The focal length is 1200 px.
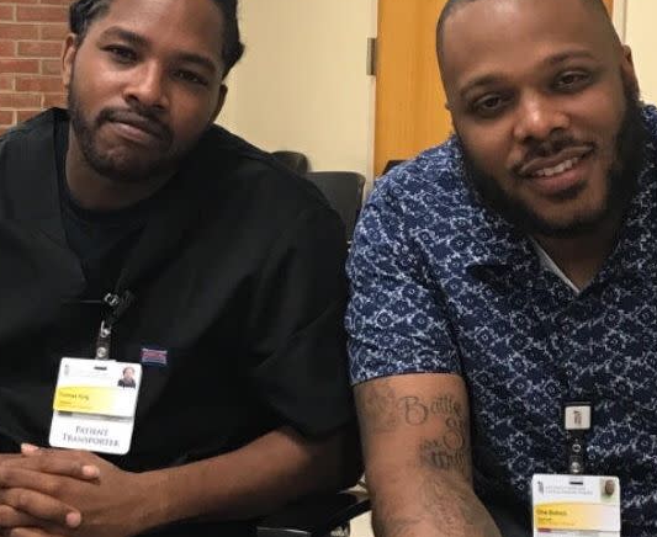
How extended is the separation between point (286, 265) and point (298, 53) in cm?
388

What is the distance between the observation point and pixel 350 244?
6.20 ft

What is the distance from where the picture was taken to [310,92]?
17.9 ft

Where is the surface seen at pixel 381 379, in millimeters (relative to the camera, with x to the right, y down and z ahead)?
(74, 157, 1685)

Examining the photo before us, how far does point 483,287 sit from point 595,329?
17 cm

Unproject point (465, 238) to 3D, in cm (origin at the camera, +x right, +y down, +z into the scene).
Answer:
(20, -4, 173)

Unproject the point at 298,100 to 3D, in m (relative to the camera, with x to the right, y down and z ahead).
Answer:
(-0.14, -0.78, 5.59)

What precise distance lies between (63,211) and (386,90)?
3.00m

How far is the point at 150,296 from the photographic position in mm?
1817

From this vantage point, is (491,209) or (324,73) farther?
(324,73)

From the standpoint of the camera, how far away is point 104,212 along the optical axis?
189cm

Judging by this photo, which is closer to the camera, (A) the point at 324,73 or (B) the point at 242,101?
(A) the point at 324,73

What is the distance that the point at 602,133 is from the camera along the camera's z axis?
5.42 ft

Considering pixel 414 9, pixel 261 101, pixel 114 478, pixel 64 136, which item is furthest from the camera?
pixel 261 101

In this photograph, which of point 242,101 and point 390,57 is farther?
point 242,101

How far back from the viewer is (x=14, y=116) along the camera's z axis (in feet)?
19.9

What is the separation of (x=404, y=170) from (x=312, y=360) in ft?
1.07

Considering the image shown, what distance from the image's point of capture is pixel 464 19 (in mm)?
1699

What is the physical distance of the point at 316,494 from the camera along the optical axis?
1.78 m

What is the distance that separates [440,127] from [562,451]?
2.83 meters

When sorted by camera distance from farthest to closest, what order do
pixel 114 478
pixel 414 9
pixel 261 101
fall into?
pixel 261 101 → pixel 414 9 → pixel 114 478

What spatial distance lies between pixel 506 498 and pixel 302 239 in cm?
49

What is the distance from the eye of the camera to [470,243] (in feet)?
5.63
